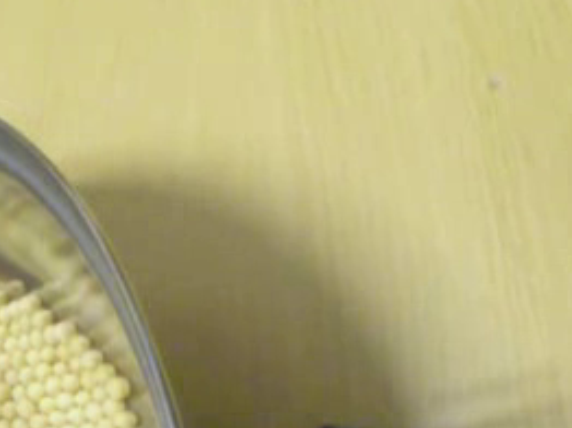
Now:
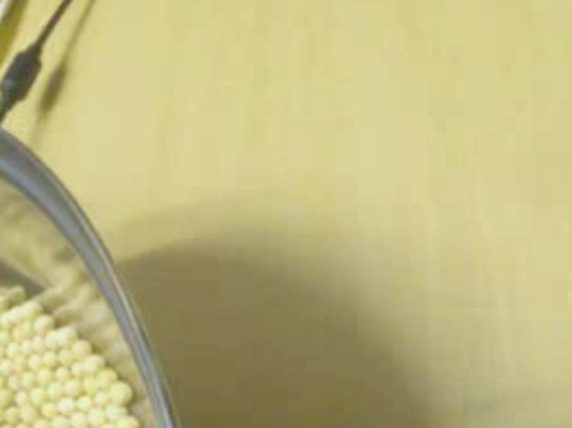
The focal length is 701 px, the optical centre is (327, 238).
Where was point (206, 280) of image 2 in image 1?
out of view
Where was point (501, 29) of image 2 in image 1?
[123, 1]
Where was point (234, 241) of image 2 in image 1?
out of view
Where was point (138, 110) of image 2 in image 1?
out of view
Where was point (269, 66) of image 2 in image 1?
out of view
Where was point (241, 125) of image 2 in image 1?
out of view
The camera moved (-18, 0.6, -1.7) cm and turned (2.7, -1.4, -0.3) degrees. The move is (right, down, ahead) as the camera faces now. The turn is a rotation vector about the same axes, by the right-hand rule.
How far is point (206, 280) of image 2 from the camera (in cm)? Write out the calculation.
Match in image 1: out of view, so can't triangulate
Depth by eye ≈ 32.4 cm
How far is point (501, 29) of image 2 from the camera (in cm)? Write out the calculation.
Match in image 1: (123, 1)
Lens distortion: too large to triangulate
Depth by eye ≈ 34.0 cm
